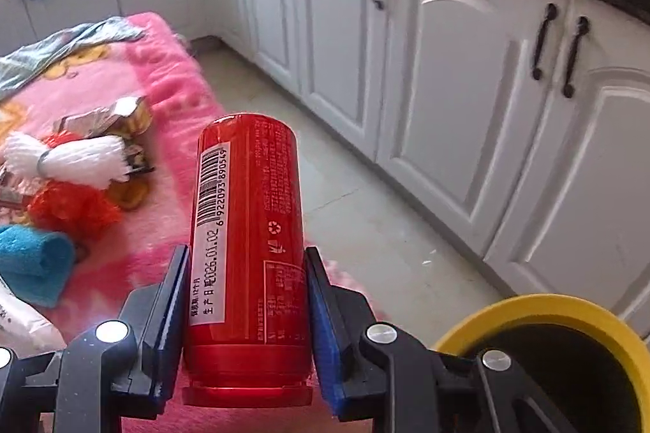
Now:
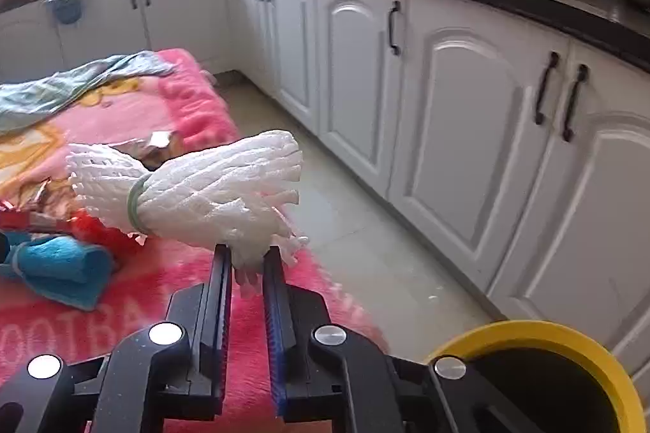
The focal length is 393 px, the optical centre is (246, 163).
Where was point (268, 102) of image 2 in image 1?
[246, 66]
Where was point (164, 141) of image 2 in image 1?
[130, 109]
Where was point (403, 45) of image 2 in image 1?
[387, 0]
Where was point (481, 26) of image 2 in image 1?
out of view
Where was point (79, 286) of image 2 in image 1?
[39, 280]
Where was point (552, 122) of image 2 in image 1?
[551, 77]
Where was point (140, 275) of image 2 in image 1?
[106, 263]
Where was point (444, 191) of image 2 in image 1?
[435, 151]
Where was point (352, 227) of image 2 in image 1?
[340, 192]
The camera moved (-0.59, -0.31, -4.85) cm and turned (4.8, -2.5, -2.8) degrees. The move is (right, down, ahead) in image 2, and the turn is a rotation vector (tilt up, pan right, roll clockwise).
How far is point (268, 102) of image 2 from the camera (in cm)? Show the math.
Match in image 1: (246, 66)
Lens distortion: small
Without the rotation = (246, 66) rotated by (-4.8, 2.5, 2.8) degrees = (267, 101)
Disparity in x = 267 - 268 = -1 px, too small to triangulate
Estimated depth ≈ 183.2 cm
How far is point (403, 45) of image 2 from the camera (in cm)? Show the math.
Match in image 1: (387, 0)
Lens distortion: too large to triangulate
Estimated depth ≈ 80.5 cm
